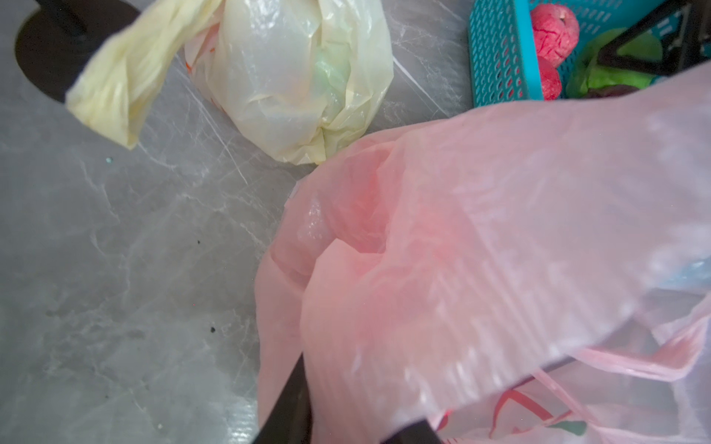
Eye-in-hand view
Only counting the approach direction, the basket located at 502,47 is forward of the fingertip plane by 220mm.
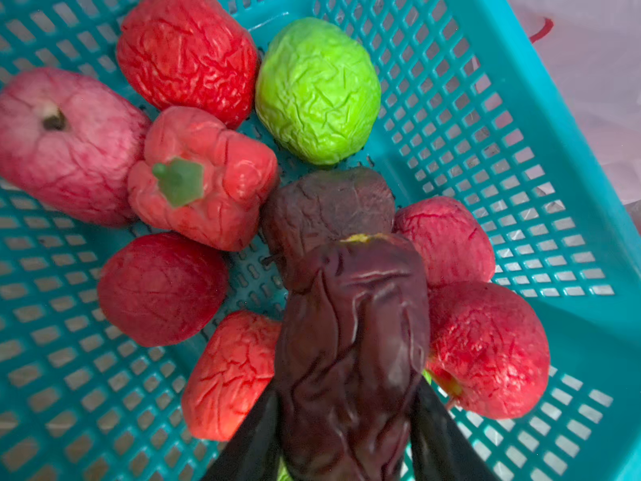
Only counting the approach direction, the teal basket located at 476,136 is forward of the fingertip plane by 127mm.
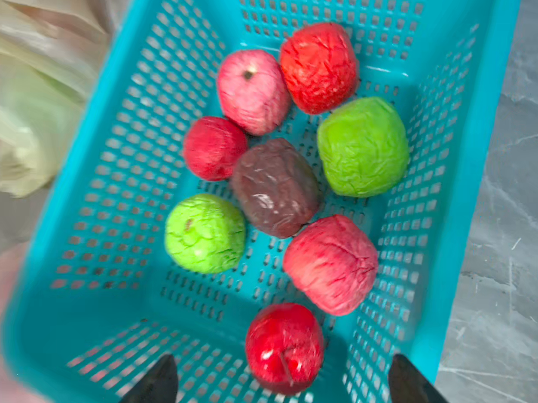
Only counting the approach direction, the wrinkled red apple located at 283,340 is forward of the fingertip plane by 82mm.
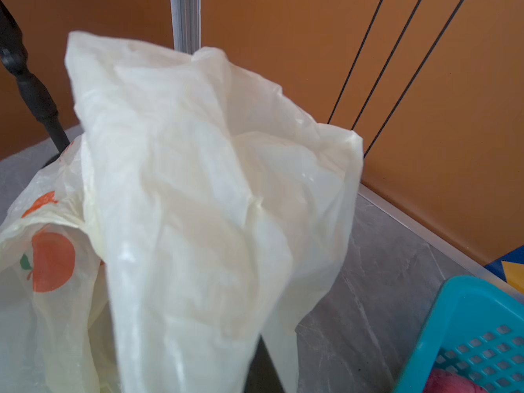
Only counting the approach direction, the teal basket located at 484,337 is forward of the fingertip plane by 88mm.
